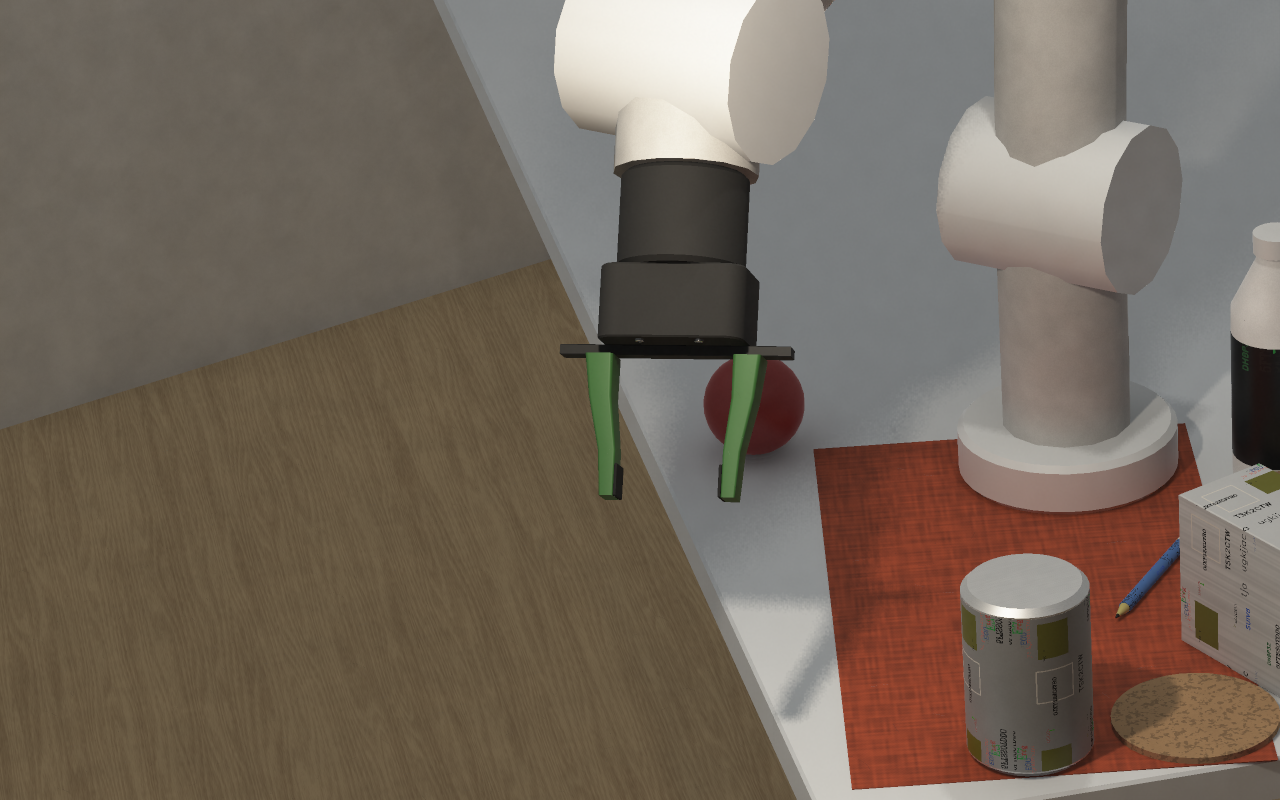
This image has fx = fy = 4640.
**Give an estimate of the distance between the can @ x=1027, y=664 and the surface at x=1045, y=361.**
0.4 m

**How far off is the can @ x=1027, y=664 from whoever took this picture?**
2.6 m

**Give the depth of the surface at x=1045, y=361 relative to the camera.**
2.9 m

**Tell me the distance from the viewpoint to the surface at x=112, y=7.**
5.2 m

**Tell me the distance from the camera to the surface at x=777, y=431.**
3.0 m

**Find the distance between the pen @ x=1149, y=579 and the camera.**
2.9 m

